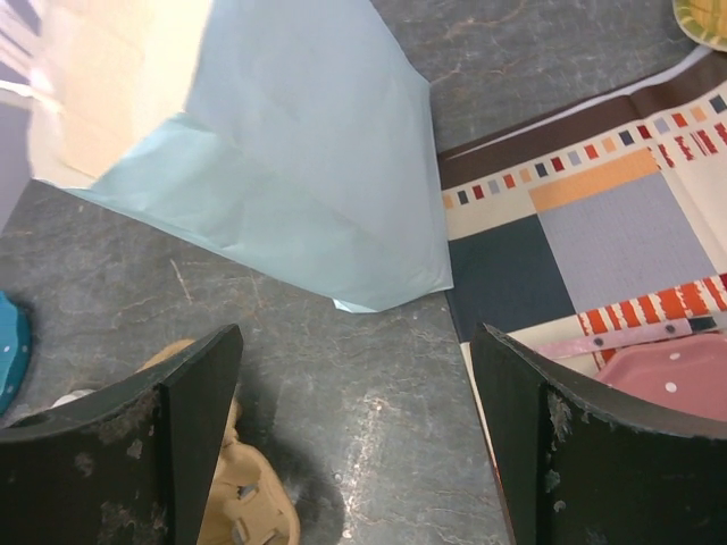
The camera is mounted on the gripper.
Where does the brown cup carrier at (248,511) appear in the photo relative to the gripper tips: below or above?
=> below
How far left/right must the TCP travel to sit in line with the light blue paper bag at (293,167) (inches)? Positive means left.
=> 1.1
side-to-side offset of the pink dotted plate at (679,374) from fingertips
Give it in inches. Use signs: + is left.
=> -8.5
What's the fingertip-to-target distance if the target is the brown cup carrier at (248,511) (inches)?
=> 12.0
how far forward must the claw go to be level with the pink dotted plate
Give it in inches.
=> 2.2
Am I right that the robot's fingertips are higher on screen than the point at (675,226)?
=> no
